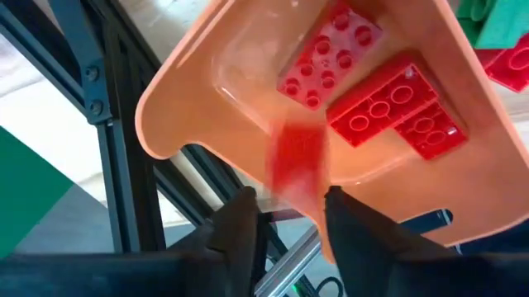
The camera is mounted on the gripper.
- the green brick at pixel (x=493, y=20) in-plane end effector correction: right: 101 millimetres, up: 71 millimetres
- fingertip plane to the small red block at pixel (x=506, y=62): 63 millimetres
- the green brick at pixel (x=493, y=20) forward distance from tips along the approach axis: 48 millimetres
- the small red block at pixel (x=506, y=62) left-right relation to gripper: right
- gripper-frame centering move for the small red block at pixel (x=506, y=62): right: 126 millimetres, up: 51 millimetres
